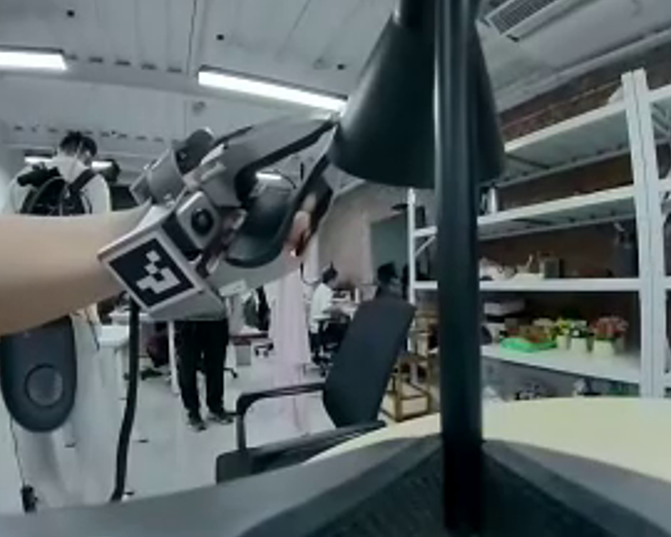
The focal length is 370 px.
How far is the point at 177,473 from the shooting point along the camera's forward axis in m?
2.21

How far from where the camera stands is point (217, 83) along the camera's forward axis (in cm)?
265.9

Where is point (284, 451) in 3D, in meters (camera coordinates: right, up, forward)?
(-0.141, -0.440, 0.900)

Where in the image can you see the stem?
(456, 207)

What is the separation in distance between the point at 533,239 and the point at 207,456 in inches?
108.00

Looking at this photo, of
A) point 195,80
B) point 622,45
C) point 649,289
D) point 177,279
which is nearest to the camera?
point 177,279

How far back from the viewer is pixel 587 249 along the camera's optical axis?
6.639 feet

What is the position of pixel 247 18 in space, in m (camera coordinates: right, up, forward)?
(-0.725, 1.742, 2.489)

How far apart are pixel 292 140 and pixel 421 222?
3014 mm

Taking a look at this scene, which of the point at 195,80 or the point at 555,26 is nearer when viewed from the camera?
the point at 555,26

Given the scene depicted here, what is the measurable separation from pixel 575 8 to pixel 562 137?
768 mm

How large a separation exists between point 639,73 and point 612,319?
4.212ft

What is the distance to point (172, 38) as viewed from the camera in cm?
275.1

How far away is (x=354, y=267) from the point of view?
204.17 inches

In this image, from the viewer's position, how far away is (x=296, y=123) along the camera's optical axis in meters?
0.26

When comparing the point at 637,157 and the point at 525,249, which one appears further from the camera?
the point at 525,249

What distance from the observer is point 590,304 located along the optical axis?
2002 mm

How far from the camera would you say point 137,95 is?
3732mm
